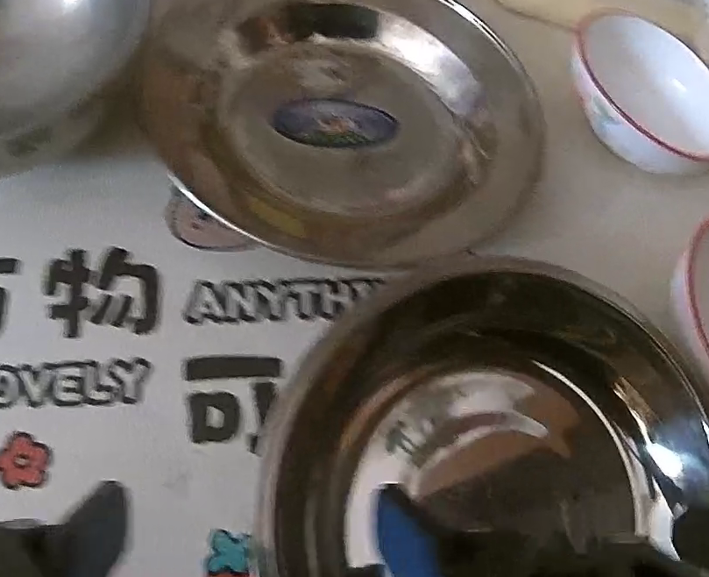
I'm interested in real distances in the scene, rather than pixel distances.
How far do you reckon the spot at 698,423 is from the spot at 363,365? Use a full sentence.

The spot at 363,365 lies at a distance from the spot at 698,423 of about 0.121 metres.

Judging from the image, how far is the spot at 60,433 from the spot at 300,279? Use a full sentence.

From the spot at 60,433 to the spot at 300,279 it is 0.098 metres.

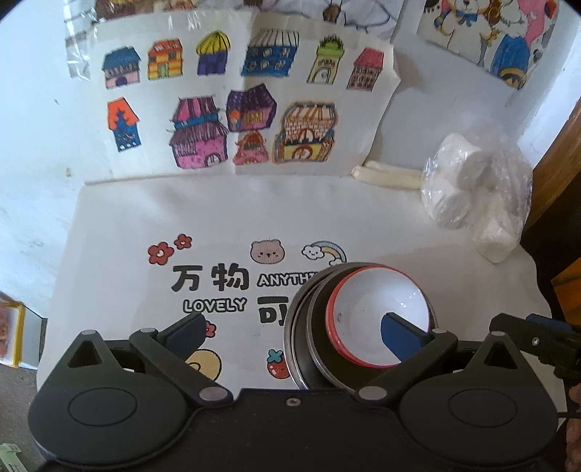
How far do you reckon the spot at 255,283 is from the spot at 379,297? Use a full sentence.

The spot at 379,297 lies at a distance from the spot at 255,283 of about 0.130 metres.

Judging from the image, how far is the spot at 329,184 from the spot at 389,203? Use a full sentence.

From the spot at 329,184 to the spot at 389,203 it is 0.095 metres.

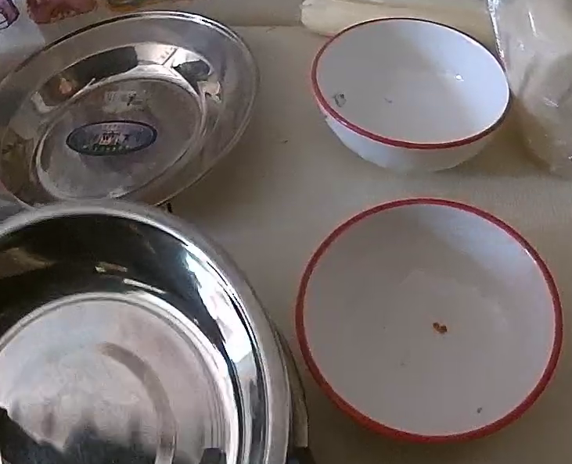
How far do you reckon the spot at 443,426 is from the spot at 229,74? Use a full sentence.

The spot at 229,74 lies at a distance from the spot at 443,426 of about 0.193 metres.

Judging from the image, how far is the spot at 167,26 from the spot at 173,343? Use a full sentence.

From the spot at 167,26 to the spot at 173,343 it is 0.210 metres.

